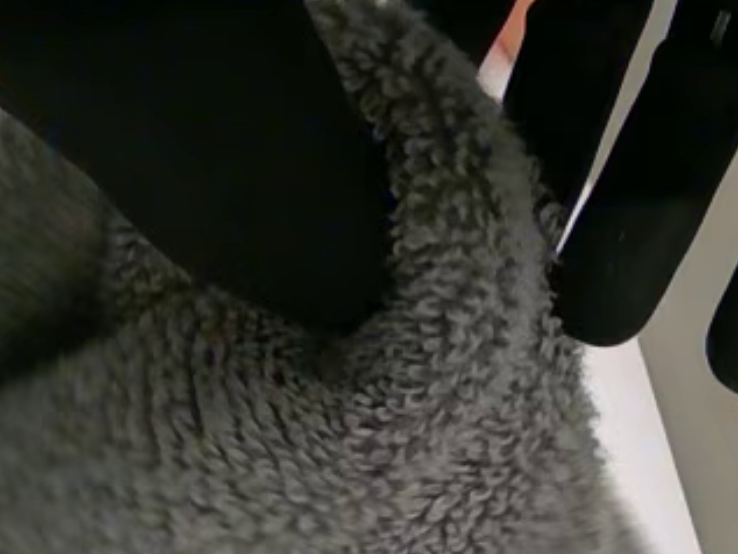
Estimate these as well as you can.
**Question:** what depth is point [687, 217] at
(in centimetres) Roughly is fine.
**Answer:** 13

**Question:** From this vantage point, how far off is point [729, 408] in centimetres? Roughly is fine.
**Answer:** 64

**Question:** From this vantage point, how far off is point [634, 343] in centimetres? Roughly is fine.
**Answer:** 69

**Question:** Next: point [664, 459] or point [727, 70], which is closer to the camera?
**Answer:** point [727, 70]

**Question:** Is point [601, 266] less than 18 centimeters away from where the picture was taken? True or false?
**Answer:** true

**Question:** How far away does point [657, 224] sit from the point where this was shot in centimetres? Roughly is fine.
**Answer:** 13

